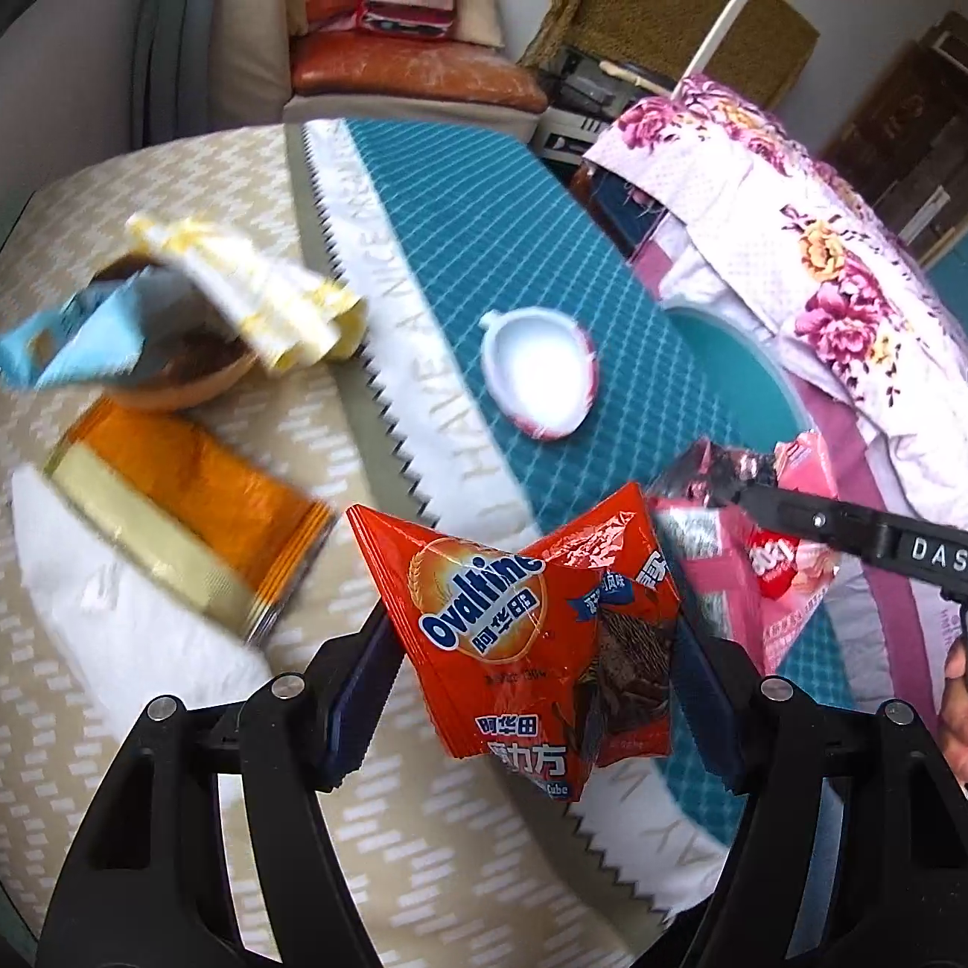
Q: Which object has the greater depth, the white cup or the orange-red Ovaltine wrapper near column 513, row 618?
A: the white cup
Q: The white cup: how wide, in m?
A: 0.055 m
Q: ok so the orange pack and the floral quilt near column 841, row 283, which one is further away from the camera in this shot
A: the floral quilt
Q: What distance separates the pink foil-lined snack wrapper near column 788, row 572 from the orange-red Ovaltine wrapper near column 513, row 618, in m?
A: 0.124 m
